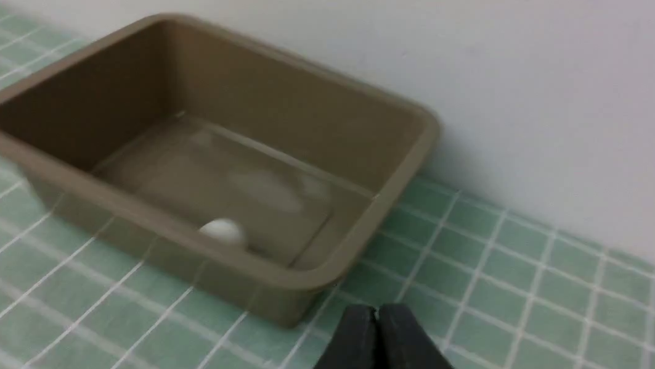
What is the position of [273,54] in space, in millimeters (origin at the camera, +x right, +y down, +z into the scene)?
(-49, -119, 523)

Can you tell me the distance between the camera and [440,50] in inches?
19.60

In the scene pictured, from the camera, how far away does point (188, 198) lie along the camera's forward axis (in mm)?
530

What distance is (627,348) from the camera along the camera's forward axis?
0.438m

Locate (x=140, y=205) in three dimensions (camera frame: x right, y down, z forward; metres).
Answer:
(-0.130, 0.015, 0.399)

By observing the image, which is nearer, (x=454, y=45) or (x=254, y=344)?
(x=254, y=344)

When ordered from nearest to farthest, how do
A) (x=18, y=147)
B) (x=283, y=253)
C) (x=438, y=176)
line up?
(x=18, y=147)
(x=283, y=253)
(x=438, y=176)

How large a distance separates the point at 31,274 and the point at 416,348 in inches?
17.93

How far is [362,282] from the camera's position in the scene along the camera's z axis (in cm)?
47.2

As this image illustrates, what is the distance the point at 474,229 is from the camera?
534mm

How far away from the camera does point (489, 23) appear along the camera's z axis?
462mm

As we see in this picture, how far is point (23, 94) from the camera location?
1.485ft

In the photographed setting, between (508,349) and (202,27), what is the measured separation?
401 mm

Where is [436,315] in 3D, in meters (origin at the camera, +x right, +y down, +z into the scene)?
(0.089, 0.107, 0.451)

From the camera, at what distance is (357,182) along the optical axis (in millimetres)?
542

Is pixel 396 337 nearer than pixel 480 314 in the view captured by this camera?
Yes

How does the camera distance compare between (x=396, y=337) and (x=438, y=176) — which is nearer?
(x=396, y=337)

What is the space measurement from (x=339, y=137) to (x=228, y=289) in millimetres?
181

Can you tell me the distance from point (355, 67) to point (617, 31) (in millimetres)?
235

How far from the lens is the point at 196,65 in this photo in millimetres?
565

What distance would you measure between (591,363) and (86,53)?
0.489 metres

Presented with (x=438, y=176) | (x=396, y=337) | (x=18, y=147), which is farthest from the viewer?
(x=438, y=176)

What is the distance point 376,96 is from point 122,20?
1.165ft
